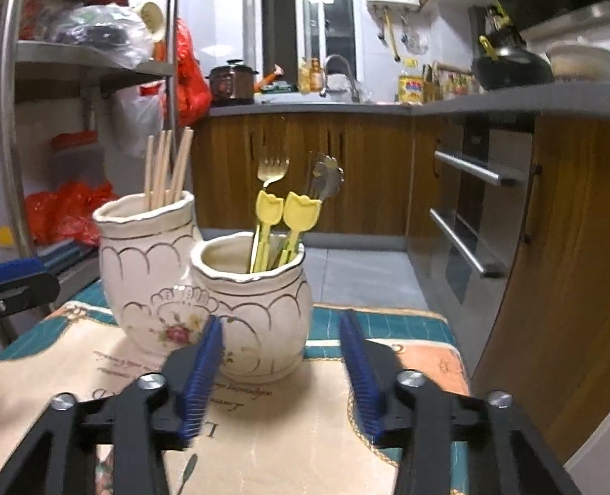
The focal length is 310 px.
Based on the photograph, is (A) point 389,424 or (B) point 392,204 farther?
(B) point 392,204

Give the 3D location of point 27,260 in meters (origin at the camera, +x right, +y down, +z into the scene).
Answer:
(-0.204, 0.010, 0.161)

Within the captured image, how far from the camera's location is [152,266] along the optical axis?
0.19 meters

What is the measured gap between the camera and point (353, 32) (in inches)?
71.46

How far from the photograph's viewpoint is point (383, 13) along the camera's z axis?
1.60 m

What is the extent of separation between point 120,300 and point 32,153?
0.80m

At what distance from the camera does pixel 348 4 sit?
1.73 metres

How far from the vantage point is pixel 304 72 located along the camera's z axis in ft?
6.20

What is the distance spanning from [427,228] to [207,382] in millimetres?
1296

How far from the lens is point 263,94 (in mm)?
1958

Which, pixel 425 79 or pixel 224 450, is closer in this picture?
pixel 224 450

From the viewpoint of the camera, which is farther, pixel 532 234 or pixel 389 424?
pixel 532 234

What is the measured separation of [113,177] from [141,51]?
605mm

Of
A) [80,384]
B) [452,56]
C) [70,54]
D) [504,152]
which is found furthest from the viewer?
[452,56]

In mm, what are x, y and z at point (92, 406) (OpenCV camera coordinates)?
(-56, 43, 61)

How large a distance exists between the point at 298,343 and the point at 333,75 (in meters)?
1.99

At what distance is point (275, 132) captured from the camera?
1.51m

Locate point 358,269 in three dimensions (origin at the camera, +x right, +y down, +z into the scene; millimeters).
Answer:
(266, 108, 1519)

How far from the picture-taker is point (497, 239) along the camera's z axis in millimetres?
615

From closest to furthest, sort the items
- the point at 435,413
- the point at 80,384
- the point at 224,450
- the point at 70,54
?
the point at 435,413 → the point at 224,450 → the point at 80,384 → the point at 70,54

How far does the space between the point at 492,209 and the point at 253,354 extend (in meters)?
0.67

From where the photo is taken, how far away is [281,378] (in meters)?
0.23

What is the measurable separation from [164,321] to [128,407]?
0.15 metres
